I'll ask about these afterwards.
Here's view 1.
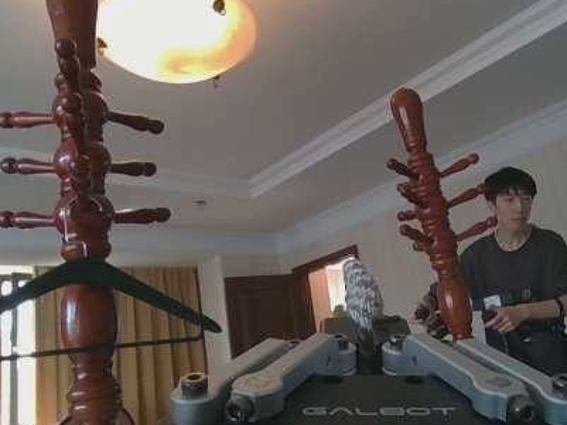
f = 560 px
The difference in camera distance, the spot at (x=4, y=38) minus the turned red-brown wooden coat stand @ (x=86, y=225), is 162 cm.
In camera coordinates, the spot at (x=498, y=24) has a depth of 280 cm.
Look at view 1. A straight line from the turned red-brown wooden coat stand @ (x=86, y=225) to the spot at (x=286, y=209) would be 422 cm long.
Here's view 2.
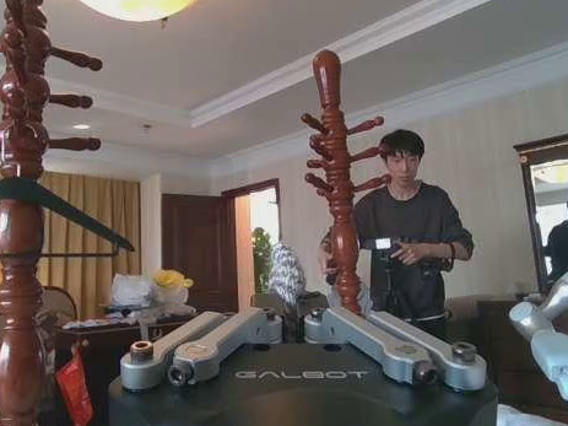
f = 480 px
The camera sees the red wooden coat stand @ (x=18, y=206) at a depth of 80 cm.
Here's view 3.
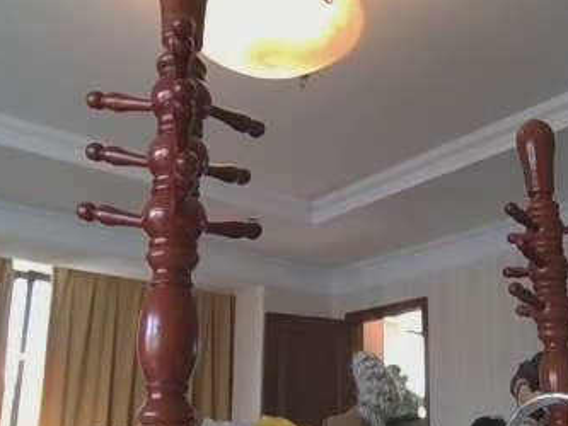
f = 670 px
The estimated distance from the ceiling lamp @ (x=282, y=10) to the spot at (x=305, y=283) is 395 cm.
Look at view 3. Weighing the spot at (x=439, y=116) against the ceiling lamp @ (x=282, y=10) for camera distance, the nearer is the ceiling lamp @ (x=282, y=10).
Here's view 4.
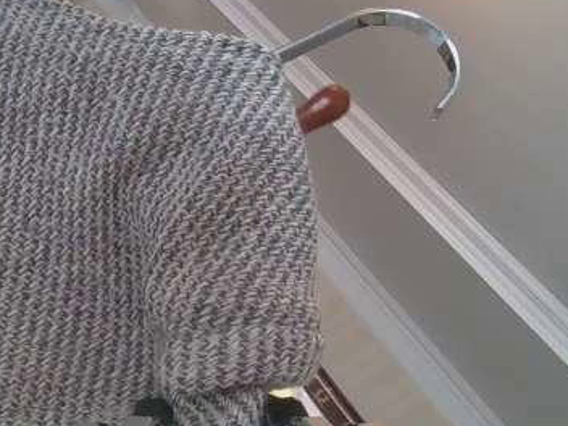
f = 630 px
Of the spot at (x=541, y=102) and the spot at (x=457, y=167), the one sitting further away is the spot at (x=457, y=167).
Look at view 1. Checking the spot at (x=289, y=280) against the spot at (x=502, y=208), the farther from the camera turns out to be the spot at (x=289, y=280).
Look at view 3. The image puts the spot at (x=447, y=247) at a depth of 492 cm.
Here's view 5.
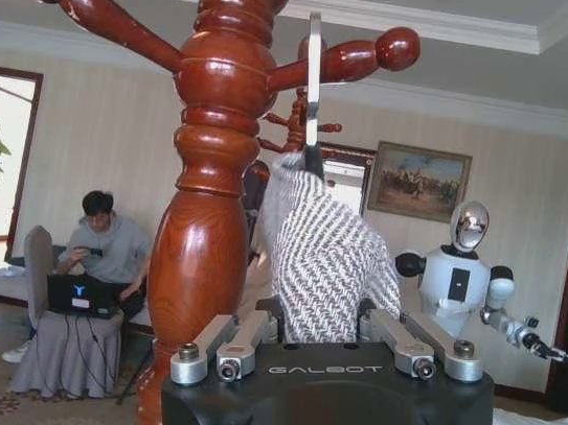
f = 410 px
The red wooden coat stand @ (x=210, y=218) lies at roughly 33 cm from the camera.
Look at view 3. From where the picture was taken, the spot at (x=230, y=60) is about 212 cm away.
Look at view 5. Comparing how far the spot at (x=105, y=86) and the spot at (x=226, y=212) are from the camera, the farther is the spot at (x=105, y=86).
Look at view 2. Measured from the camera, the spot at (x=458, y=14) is 273 cm away.
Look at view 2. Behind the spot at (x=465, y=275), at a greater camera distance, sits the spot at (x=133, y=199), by 200 cm.
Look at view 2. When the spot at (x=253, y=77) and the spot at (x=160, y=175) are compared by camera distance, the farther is the spot at (x=160, y=175).
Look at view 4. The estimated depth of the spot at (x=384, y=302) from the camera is 402 cm.
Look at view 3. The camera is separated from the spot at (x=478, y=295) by 458 cm.
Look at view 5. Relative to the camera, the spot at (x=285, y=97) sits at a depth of 363 cm.
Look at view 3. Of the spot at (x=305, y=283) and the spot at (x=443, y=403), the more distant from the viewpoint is the spot at (x=305, y=283).
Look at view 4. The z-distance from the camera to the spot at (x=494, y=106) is 256 cm.
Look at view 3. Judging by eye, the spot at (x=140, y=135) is 373 cm from the camera.
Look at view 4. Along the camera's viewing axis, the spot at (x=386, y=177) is 323 cm out.
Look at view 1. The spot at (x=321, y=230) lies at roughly 542 cm from the camera.
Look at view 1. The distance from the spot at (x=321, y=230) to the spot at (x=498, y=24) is 297 cm.
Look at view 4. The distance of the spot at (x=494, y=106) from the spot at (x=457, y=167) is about 43 cm.
